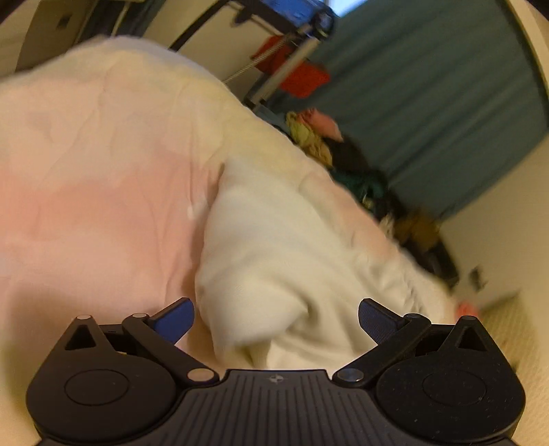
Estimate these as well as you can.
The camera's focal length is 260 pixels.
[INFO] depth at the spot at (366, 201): 50.4 in
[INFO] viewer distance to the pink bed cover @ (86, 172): 7.7 in
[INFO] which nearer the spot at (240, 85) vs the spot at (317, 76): The spot at (317, 76)
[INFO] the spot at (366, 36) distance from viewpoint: 43.2 in
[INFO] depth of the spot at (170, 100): 13.5 in
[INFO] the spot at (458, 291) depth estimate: 60.0 in
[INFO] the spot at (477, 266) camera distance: 57.9 in
